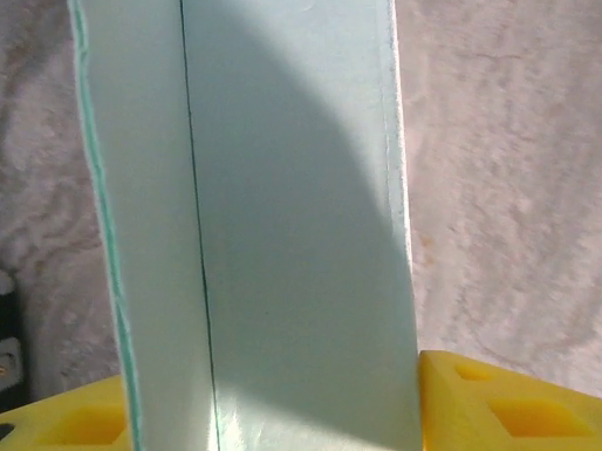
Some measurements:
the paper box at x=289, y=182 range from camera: 0.08 meters
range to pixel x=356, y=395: 0.08 meters
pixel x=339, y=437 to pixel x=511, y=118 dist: 0.13 meters
